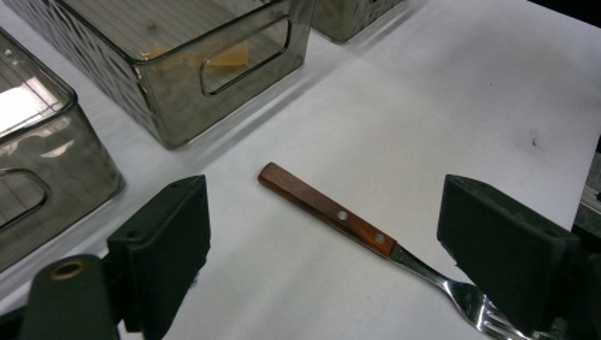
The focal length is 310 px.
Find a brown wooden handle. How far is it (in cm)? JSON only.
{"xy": [277, 179], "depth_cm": 20.2}
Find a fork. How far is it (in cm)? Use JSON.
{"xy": [476, 308], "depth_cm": 17.9}
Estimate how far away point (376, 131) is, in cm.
24.9
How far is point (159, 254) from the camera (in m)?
0.067
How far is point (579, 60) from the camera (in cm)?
34.6
